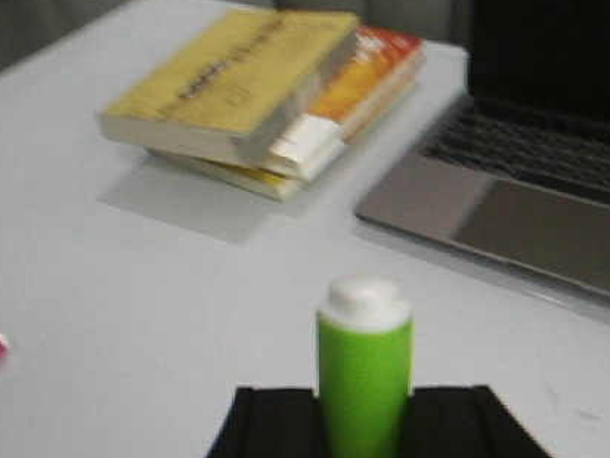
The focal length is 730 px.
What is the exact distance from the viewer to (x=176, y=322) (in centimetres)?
48.8

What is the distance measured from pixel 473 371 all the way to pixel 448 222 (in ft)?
0.436

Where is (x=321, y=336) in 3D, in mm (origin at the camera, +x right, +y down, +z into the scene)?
(2, 16, 107)

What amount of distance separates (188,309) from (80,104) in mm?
324

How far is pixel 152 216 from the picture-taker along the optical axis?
58.1cm

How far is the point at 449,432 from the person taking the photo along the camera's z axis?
0.101 metres

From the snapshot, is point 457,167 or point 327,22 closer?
point 457,167

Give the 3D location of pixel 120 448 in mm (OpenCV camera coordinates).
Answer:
(-103, 123, 416)

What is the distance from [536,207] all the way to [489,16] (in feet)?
0.649

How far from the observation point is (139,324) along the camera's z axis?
0.490 m

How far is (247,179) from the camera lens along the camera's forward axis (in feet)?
1.917

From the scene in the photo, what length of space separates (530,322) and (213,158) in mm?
266

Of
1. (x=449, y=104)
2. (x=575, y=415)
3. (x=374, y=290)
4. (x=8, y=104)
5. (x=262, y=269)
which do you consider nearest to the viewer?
(x=374, y=290)

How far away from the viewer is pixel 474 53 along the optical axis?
0.656 m

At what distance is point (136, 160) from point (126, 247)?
0.117 m

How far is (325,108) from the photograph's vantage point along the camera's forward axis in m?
0.615

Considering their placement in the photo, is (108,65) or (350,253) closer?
(350,253)

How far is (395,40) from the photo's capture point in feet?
2.273

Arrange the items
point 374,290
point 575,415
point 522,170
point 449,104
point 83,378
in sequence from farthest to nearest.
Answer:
point 449,104 > point 522,170 > point 83,378 > point 575,415 > point 374,290

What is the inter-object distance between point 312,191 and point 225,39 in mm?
170

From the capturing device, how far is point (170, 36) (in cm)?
82.7

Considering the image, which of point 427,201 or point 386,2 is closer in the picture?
point 427,201

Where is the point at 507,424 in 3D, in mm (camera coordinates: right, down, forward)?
(28, 27, 99)
